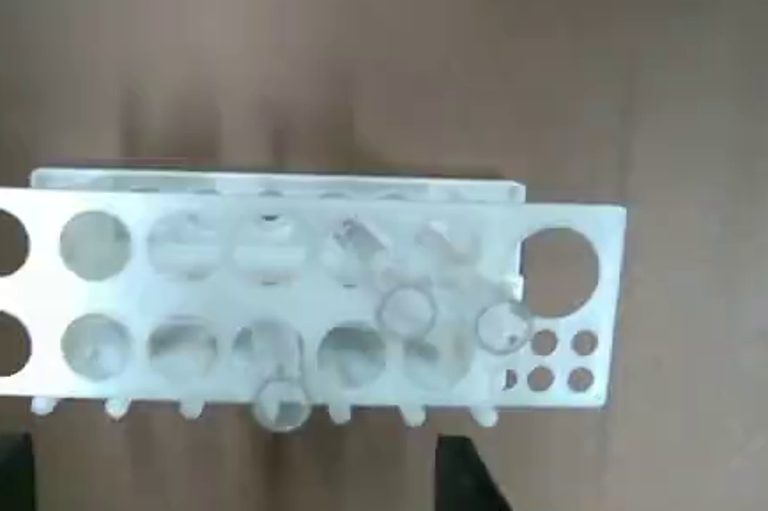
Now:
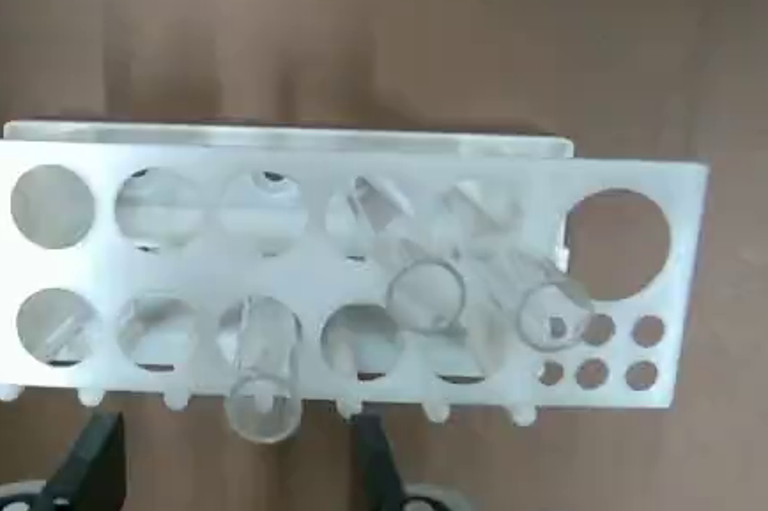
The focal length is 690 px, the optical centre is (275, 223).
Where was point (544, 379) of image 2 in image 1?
[500, 384]
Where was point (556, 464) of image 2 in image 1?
[519, 465]
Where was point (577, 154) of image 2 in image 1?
[526, 197]
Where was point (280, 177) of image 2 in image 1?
[274, 218]
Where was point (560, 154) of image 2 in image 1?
[510, 198]
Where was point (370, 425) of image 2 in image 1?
on the gripper
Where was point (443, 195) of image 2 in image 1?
[416, 233]
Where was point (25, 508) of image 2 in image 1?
on the gripper
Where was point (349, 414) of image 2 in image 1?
[340, 419]
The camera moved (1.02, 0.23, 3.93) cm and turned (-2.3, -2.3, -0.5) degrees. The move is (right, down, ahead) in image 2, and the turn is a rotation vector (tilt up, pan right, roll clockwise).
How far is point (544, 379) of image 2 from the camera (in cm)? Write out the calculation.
In image 1: (500, 384)
Lens distortion: small
With the camera's turn undone = (500, 384) rotated by (2.3, 2.3, 0.5) degrees = (528, 359)
Shift in y = 359 - 379 = -20 px
Pixels from centre = 359 - 223 = 136 px
Depth = (focal length · move down - pixels from centre · move ahead) / shift = (690 · 0.23 - 136 · 3.93) / (-20) = (158.7 - 534.48) / (-20) = -375.78 / (-20) = 18.8 cm
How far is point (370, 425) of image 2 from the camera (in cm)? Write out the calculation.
In image 1: it moves with the camera, so can't triangulate
Depth ≈ 13.8 cm
